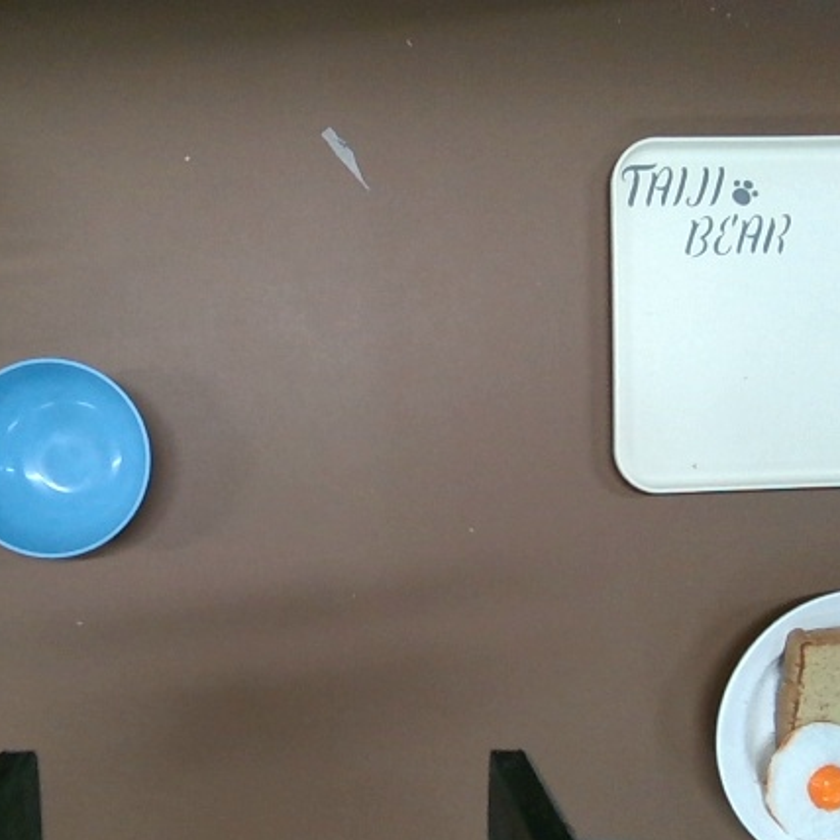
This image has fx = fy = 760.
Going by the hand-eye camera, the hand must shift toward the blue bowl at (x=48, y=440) up.
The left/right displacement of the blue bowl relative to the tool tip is 7.1 in left.
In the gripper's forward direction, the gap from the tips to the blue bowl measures 15.2 in.
